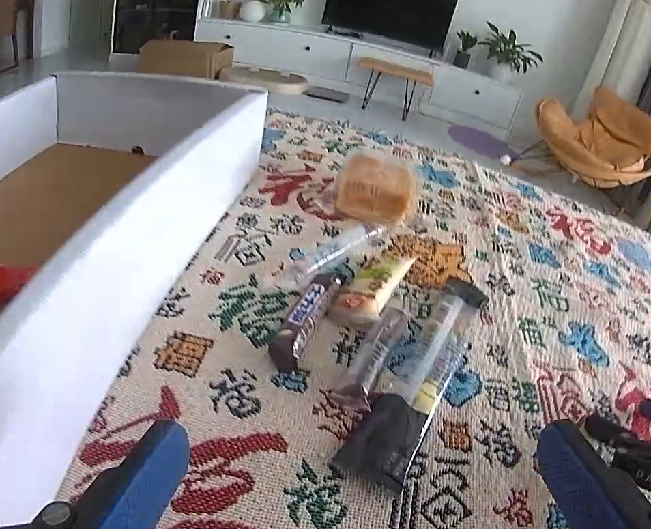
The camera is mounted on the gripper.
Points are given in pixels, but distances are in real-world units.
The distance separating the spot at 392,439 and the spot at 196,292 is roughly 19.0 centimetres.
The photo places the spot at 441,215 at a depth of 50.4 centimetres.
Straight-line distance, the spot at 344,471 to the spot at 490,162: 232.3 centimetres.
